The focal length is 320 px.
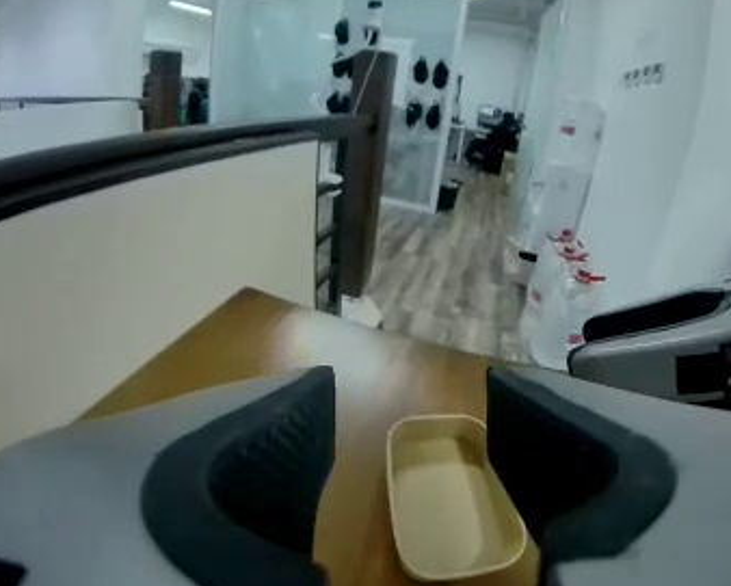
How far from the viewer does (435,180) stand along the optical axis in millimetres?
3063

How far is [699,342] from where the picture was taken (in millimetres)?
101

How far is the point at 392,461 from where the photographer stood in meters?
0.346

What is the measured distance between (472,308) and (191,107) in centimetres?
360.2

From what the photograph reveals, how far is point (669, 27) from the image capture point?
0.760 metres

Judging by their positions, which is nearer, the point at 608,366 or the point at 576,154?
the point at 608,366

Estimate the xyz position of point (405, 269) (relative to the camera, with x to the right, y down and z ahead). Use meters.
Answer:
(0.266, -0.155, 2.184)

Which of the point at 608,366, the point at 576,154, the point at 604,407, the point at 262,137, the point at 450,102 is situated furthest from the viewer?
the point at 450,102

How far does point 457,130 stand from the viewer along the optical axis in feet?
13.777

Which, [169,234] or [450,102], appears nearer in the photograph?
[169,234]

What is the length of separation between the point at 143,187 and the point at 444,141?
2.983 m

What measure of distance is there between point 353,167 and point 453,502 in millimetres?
1077

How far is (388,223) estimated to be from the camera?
282.9 cm

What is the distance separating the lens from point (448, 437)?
37.8cm

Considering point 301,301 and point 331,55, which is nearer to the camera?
point 301,301

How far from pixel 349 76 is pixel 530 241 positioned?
232.7 cm

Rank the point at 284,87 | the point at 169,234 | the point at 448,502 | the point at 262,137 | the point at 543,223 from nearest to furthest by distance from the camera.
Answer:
the point at 448,502 → the point at 169,234 → the point at 262,137 → the point at 543,223 → the point at 284,87

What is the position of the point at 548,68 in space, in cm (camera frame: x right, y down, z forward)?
(170.6, -205.1, 227.2)

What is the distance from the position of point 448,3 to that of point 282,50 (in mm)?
1835

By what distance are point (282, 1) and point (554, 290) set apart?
376.4 cm

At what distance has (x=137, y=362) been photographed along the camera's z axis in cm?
41.5

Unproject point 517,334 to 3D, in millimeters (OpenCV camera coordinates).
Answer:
(812, 248, 1682)

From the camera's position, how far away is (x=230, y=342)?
48.9cm
